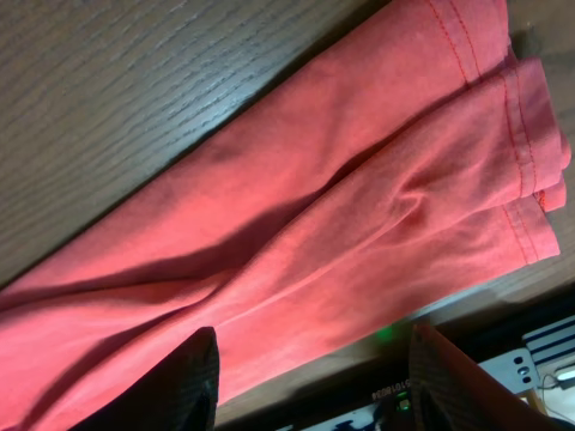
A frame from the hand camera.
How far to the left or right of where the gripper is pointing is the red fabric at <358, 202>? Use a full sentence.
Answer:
The side-to-side move that centers the gripper on the red fabric at <358, 202> is 22 mm to the right.
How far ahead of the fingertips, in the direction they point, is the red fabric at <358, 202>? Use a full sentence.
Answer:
The forward offset of the red fabric at <358, 202> from the gripper's fingertips along the gripper's axis is 102 mm.
